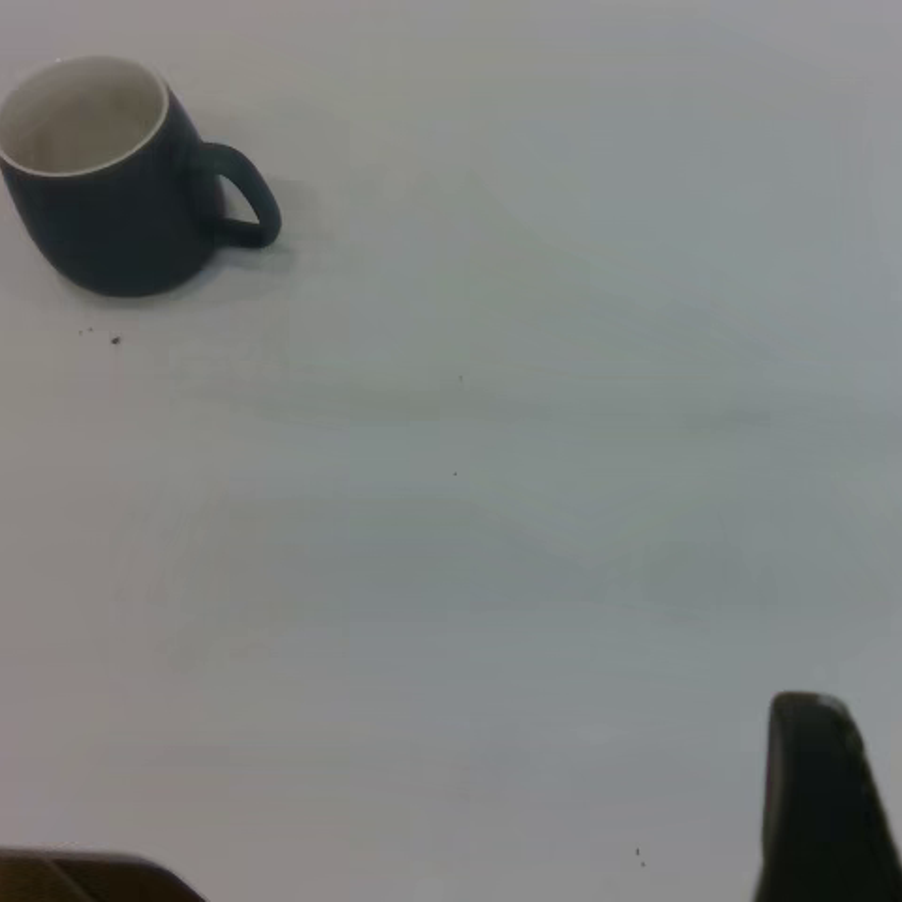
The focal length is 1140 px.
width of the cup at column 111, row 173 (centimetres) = 9.5
